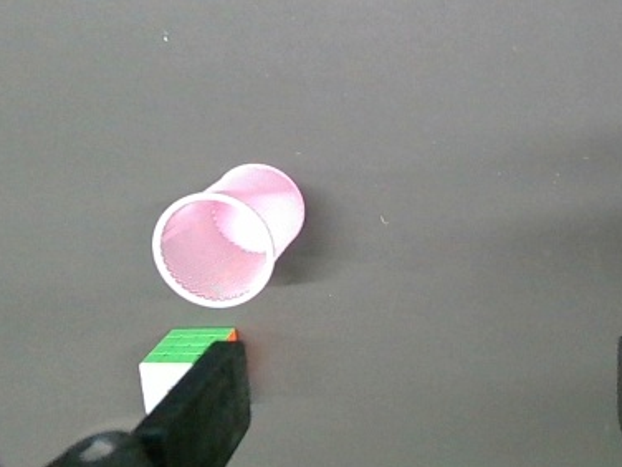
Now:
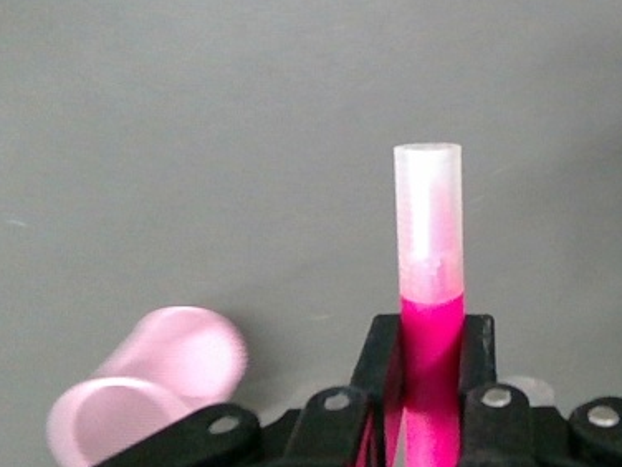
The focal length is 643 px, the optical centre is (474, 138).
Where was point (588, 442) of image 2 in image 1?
on the gripper
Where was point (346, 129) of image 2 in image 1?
[480, 75]
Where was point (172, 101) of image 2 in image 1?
out of view
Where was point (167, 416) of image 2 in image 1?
[223, 253]
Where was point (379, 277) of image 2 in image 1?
[448, 207]
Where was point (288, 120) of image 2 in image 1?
[437, 48]
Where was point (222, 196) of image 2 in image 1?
[351, 87]
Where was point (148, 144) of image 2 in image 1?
[310, 19]
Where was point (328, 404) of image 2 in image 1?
on the gripper
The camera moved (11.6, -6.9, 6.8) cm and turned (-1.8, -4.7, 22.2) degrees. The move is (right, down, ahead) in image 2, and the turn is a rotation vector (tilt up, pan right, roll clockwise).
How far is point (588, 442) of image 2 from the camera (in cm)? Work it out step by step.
Match in image 1: it moves with the camera, so can't triangulate
Depth by eye ≈ 10.6 cm
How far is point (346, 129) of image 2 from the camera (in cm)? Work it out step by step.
Match in image 1: (480, 75)
Lens distortion: small
Without the rotation = (480, 75) rotated by (1.8, 4.7, -22.2) degrees = (503, 47)
Disparity in x = 503 - 346 = 157 px
Pixels from centre = 503 - 474 = 29 px
Depth = (focal length × move right - pixels from centre × move ahead) / disparity = (643 × 11.6 - 29 × 6.8) / 157 = (7458.8 - 197.2) / 157 = 7261.6 / 157 = 46.3 cm
